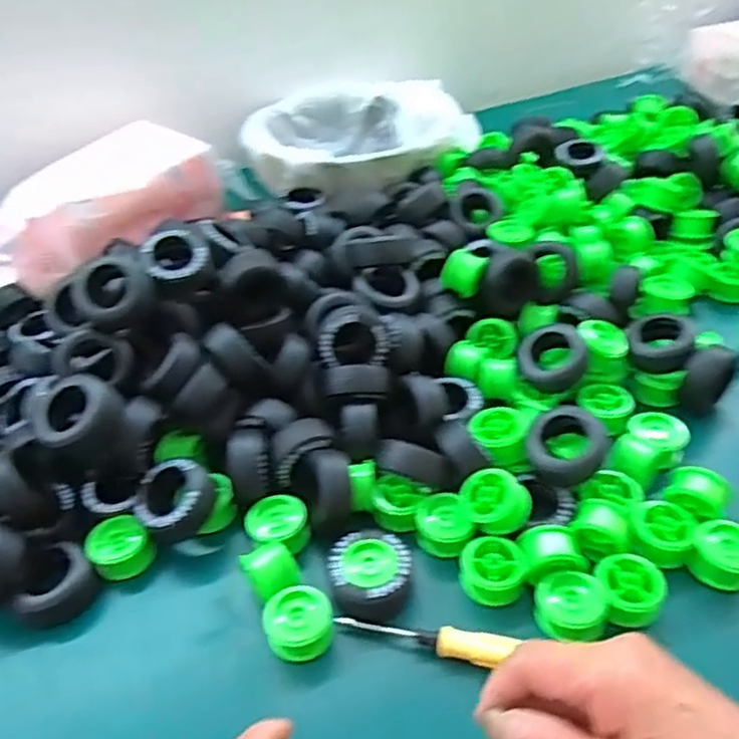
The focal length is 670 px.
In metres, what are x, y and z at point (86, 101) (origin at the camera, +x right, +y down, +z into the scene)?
(-0.423, -0.400, 1.000)

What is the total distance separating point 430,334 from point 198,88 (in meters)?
0.780

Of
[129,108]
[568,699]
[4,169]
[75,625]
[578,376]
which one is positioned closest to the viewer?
[568,699]

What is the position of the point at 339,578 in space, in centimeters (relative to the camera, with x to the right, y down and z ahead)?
(-1.7, 11.8, 37.6)

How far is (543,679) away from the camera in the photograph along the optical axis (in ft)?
0.848

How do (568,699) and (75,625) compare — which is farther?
(75,625)

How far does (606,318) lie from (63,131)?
856 millimetres

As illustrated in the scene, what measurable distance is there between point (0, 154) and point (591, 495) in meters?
0.913

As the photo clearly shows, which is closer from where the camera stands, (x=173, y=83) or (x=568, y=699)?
(x=568, y=699)

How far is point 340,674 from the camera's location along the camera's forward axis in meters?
0.367

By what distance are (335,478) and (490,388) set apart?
14.6cm

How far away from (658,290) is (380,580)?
0.321 meters

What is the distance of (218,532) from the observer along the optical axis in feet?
1.422

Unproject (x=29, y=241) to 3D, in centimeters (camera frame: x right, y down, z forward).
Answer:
(-30.6, -11.5, 60.2)

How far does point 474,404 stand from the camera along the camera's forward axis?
0.474 metres

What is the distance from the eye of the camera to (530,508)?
1.296 ft

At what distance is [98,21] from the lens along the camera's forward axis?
0.966 m

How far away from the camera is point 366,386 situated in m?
0.446

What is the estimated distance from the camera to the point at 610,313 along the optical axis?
504mm

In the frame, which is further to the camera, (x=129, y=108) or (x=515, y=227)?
(x=129, y=108)

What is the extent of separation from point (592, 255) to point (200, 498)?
36.9 centimetres

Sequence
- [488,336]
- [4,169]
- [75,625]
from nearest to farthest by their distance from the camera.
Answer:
1. [75,625]
2. [488,336]
3. [4,169]

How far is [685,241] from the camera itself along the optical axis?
1.968ft
